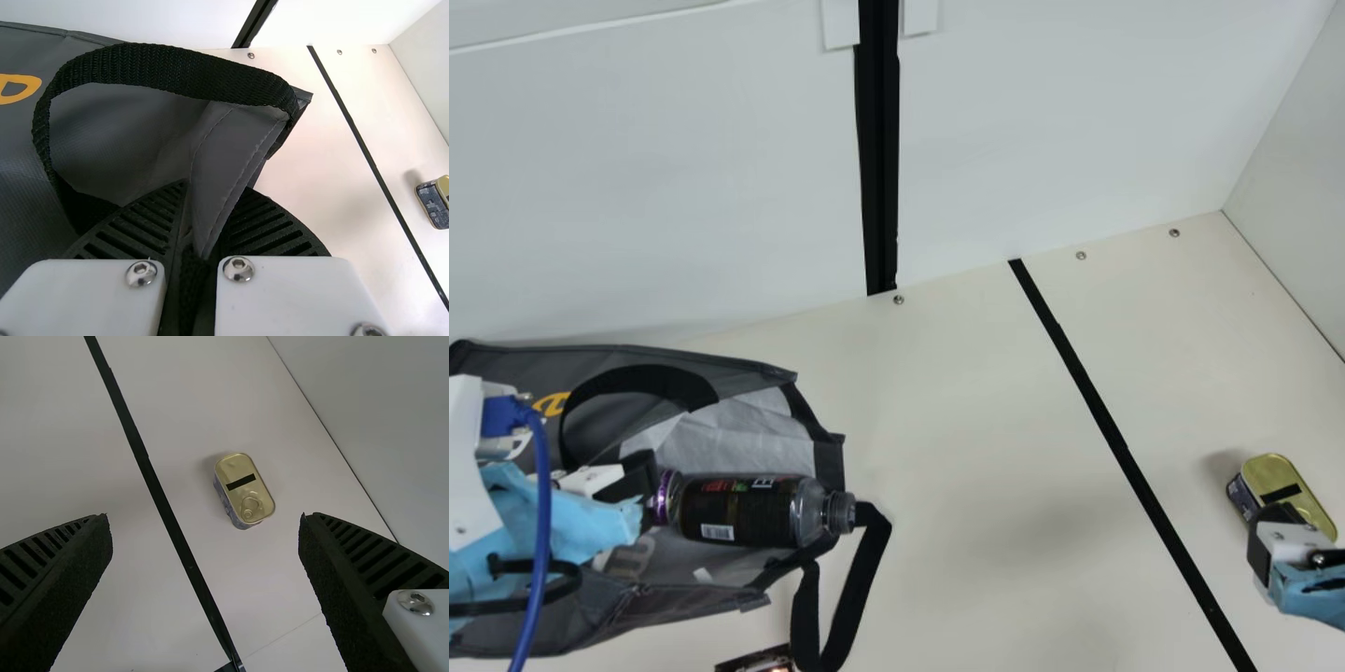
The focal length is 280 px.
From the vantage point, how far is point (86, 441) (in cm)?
40.9

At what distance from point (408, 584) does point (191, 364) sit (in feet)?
1.66

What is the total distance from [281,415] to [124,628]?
408 mm

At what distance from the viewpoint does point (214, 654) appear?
1.130 feet

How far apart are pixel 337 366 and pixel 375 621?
447 millimetres

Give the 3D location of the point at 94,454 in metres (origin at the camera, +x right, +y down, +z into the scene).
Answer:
(-0.193, -0.073, 0.405)

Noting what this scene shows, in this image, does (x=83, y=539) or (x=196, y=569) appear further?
(x=196, y=569)

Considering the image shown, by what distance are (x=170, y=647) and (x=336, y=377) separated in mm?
455

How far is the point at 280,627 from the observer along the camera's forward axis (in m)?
0.37

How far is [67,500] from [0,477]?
96mm

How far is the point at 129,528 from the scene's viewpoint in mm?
378

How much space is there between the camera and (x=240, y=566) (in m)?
0.39

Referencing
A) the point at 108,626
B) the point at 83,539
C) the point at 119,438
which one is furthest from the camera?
the point at 119,438

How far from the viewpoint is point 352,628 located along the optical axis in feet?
0.23

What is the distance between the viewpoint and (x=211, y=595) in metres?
0.37

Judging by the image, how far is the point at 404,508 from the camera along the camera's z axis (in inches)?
15.82

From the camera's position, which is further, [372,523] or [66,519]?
[372,523]

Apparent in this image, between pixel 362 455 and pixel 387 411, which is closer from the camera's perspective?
pixel 387 411

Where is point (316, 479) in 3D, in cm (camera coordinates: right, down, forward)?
(14.9, -4.0, 45.1)

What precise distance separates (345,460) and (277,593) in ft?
0.84

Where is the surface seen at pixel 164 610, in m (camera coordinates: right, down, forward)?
(-0.077, 0.137, 0.352)

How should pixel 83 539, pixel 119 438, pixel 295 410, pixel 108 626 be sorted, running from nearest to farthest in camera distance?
1. pixel 83 539
2. pixel 108 626
3. pixel 119 438
4. pixel 295 410

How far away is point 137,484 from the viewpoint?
40.1cm
